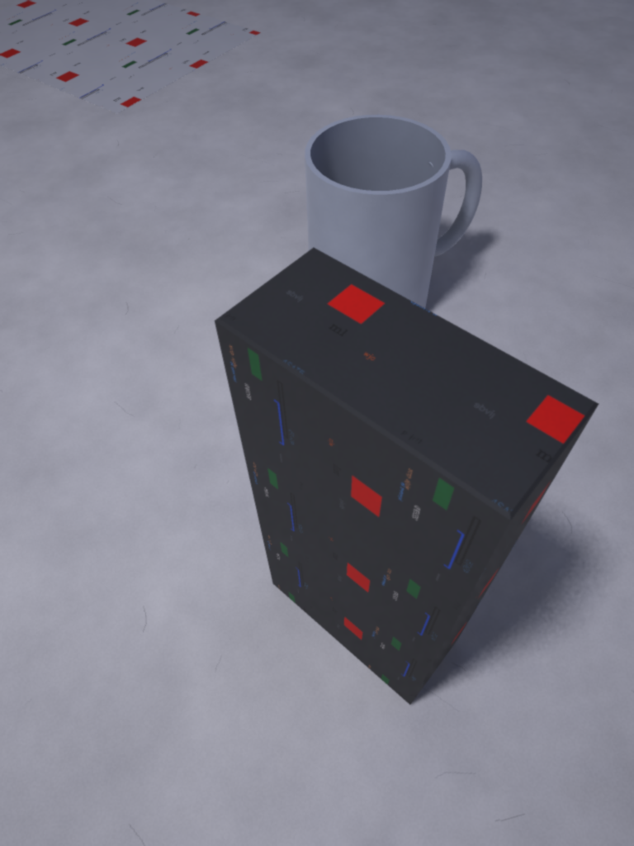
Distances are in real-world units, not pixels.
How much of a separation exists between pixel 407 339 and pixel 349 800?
0.19 m

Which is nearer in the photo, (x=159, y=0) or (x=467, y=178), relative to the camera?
(x=467, y=178)

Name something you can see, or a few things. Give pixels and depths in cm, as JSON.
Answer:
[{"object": "box", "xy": [386, 458], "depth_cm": 12.7}]

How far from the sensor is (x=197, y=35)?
64.5 centimetres

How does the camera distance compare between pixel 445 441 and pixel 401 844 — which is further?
pixel 401 844

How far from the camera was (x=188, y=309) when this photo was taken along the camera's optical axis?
0.40 metres

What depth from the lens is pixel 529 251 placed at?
423 millimetres

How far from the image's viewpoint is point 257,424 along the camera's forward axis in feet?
0.54

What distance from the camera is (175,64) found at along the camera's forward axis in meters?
0.61

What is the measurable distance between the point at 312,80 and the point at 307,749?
0.58m

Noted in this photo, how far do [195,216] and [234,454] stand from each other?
222mm

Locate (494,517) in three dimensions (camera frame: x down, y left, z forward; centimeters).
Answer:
(1.8, -3.4, 11.3)

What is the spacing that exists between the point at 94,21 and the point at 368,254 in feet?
1.90

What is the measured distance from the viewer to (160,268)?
42.0 centimetres

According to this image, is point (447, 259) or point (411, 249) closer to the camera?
point (411, 249)

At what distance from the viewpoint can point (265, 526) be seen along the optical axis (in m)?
0.23

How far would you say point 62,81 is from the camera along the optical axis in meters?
0.59

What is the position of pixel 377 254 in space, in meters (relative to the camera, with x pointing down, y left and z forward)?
(-0.091, -0.033, 0.321)
